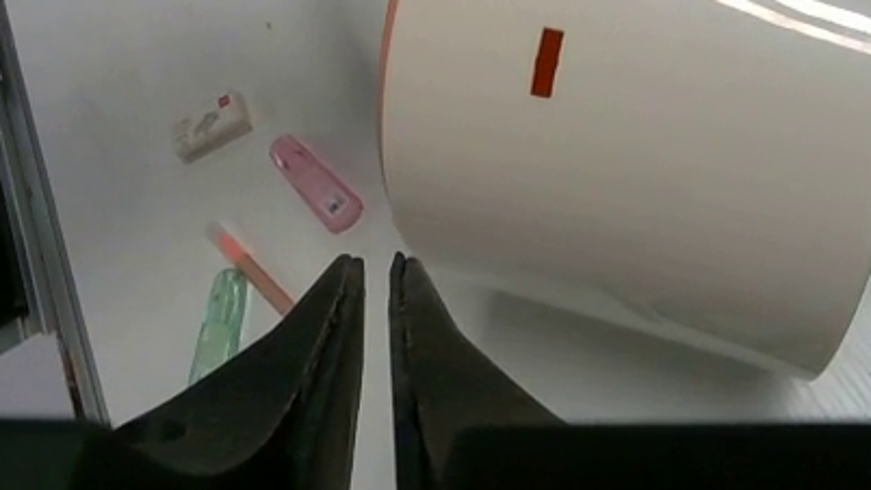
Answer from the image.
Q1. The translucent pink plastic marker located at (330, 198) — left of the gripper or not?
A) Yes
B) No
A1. A)

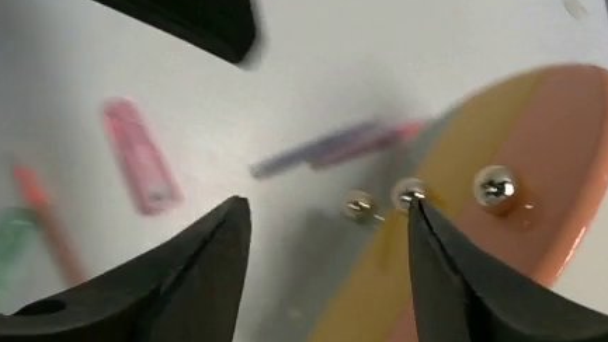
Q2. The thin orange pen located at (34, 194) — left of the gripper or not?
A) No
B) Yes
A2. B)

